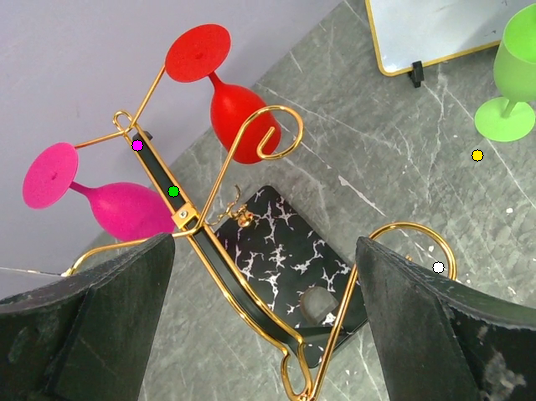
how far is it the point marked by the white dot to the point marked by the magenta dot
About 40.8cm
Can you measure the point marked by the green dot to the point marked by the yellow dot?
About 43.2cm
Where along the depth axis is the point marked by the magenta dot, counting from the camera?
About 32.5cm
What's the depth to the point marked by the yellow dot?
About 47.0cm
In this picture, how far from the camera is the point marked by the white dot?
About 44.3cm
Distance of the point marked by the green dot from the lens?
About 28.8cm
